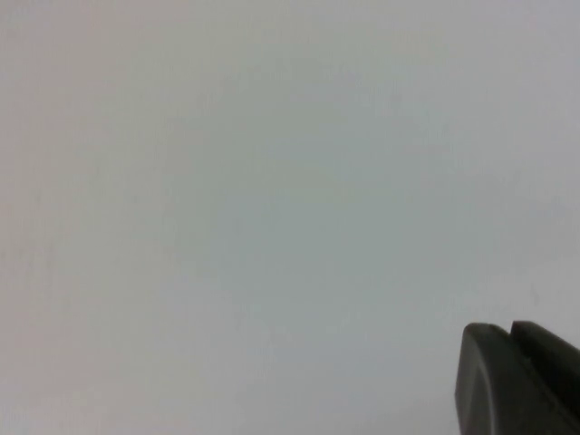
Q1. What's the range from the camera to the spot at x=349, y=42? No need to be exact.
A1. About 475mm from the camera.

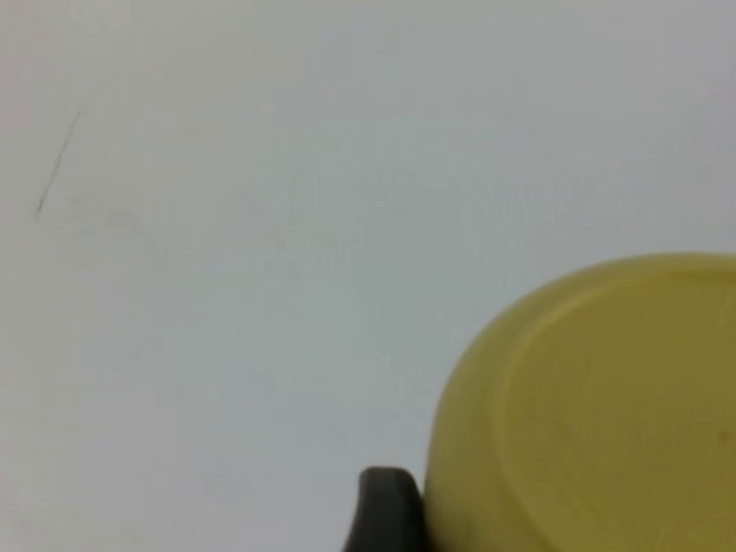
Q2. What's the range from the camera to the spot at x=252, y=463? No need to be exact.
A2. About 882mm from the camera.

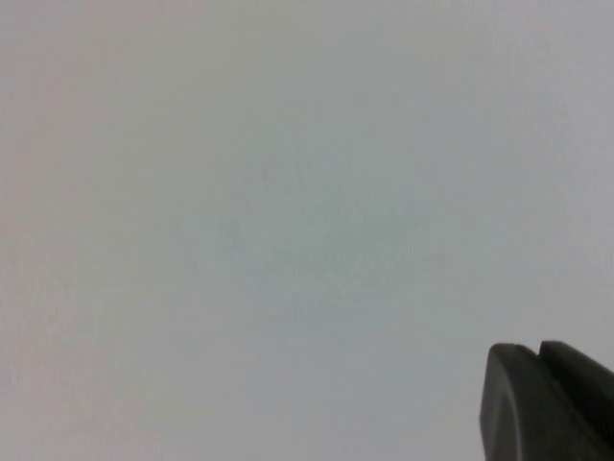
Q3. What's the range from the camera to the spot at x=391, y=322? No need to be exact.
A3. About 411mm from the camera.

